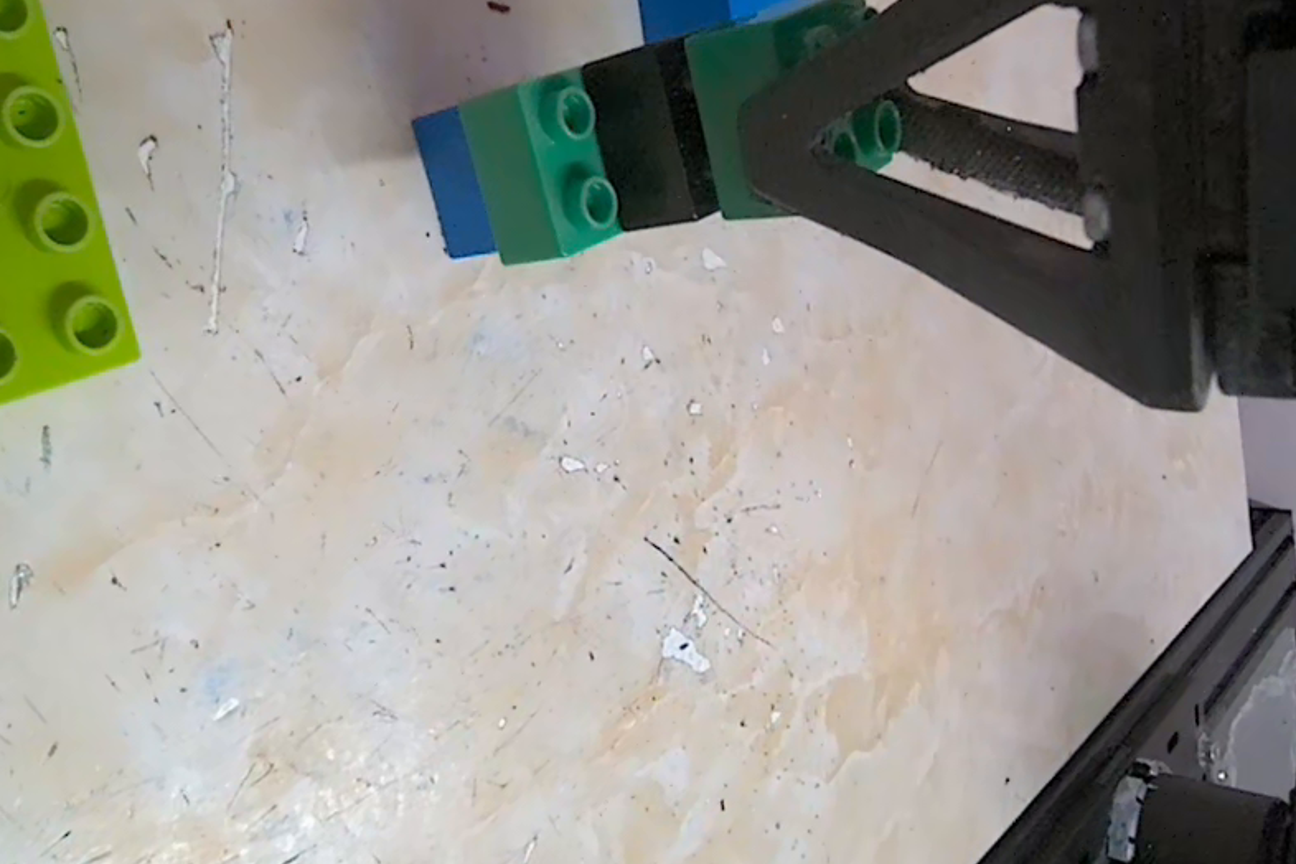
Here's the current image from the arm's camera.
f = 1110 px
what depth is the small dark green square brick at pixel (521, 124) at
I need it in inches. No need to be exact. approx. 8 in
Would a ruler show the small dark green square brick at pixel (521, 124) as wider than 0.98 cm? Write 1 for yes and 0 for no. 1
